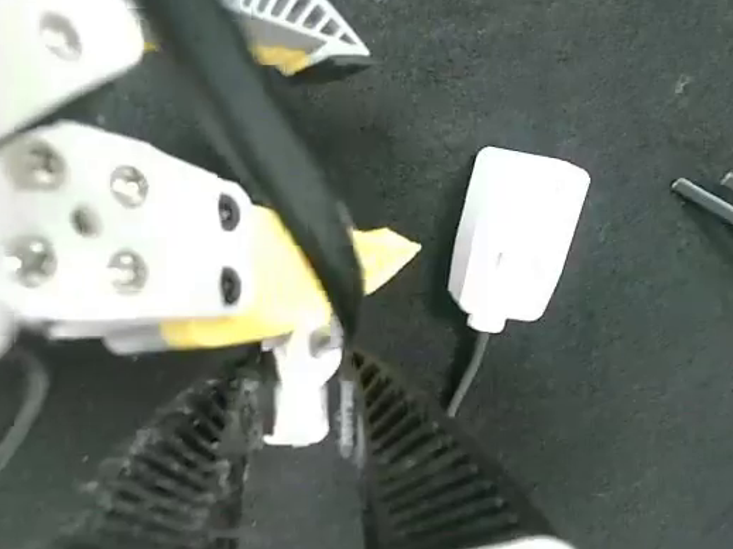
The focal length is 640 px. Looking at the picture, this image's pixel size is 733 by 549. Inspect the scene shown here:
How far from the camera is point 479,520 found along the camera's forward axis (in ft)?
0.289

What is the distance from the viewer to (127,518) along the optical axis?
8.5 cm

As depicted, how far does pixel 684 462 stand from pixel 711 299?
64 millimetres

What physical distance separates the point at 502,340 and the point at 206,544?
0.152m

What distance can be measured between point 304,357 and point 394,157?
9.0 centimetres

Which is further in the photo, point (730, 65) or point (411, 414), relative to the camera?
point (730, 65)

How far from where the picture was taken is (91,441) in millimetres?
212

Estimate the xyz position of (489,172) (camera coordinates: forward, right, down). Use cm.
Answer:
(19.0, 3.6, -3.0)

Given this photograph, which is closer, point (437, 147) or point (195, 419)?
point (195, 419)

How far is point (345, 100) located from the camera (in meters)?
0.191

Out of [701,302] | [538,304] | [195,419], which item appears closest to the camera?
[195,419]

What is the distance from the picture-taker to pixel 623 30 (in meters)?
0.197

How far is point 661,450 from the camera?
242 millimetres

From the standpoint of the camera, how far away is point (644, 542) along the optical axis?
25.3 centimetres

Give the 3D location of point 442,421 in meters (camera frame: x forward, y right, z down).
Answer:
(0.109, 0.013, 0.025)

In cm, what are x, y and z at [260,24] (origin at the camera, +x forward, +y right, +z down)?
(12.5, -2.1, -4.9)

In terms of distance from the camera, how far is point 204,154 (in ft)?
0.624

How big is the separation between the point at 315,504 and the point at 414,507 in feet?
0.487

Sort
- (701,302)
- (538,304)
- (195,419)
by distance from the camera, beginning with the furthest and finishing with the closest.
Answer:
1. (701,302)
2. (538,304)
3. (195,419)

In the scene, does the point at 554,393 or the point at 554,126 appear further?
the point at 554,393

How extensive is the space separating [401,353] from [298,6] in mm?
121

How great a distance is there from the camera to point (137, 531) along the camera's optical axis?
0.276 feet

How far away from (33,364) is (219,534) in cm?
14.1
